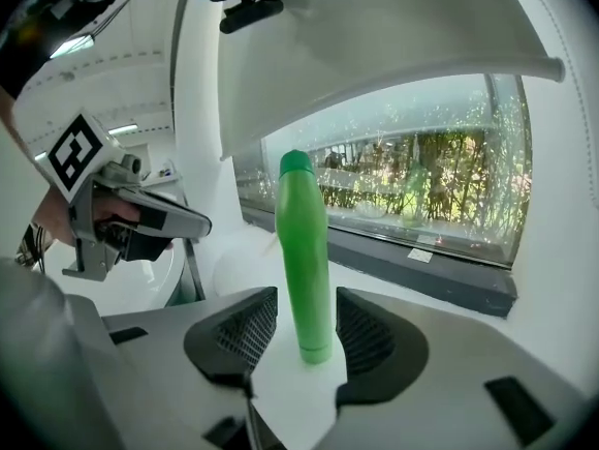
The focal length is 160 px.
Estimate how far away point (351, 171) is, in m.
0.399
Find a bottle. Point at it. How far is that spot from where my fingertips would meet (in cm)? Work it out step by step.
Where the fingertips would meet: pixel (291, 283), depth: about 10.7 cm
Bottle: pixel (306, 244), depth: about 10.0 cm
Forward = object depth - fingertip depth = 10.0 - 10.7 = -0.7 cm
Right of the fingertips: about 1.0 cm
Down from the fingertips: about -3.0 cm
Straight-line distance = sqrt(forward^2 + right^2 + down^2) = sqrt((-0.7)^2 + 1.0^2 + (-3.0)^2) = 3.2 cm
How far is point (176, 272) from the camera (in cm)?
21.0
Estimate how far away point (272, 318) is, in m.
0.099
